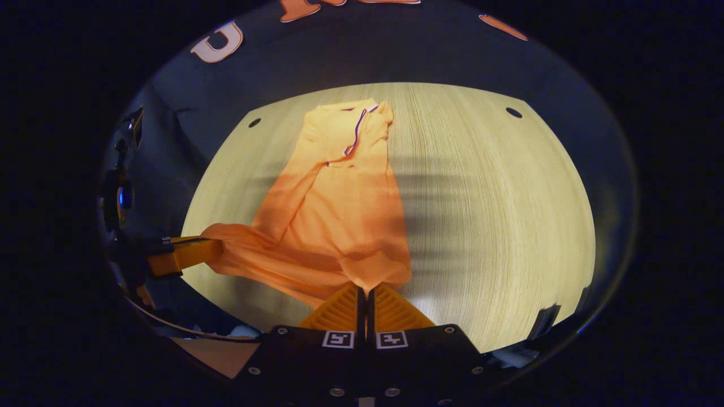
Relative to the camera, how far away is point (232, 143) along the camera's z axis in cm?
46.5

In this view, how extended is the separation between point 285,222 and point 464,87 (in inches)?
26.29

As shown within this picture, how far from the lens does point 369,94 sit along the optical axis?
42.6 cm

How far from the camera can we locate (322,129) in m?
0.370

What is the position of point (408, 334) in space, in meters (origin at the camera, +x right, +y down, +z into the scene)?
(0.022, 0.069, 0.065)

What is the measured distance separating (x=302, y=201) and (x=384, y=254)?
6.61 inches

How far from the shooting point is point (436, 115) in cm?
35.0

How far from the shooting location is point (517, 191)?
24.0 centimetres

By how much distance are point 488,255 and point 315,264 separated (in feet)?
0.827

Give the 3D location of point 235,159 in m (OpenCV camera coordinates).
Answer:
(-0.375, -0.162, 0.417)

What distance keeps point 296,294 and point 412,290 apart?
14.9cm

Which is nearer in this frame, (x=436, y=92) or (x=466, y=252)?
(x=466, y=252)

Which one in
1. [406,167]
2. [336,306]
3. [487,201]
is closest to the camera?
[336,306]

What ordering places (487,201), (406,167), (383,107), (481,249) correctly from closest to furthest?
(481,249)
(487,201)
(406,167)
(383,107)

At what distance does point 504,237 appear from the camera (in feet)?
0.706

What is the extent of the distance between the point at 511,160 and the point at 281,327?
0.439 meters

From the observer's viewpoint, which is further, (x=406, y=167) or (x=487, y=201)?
(x=406, y=167)

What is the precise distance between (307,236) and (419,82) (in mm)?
591

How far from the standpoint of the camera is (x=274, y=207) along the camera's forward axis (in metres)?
0.296

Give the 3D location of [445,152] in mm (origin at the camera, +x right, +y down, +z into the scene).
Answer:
(155, -118, 301)

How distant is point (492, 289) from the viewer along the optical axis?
0.187 metres

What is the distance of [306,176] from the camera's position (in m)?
0.315

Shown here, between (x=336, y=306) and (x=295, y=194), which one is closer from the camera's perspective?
(x=336, y=306)
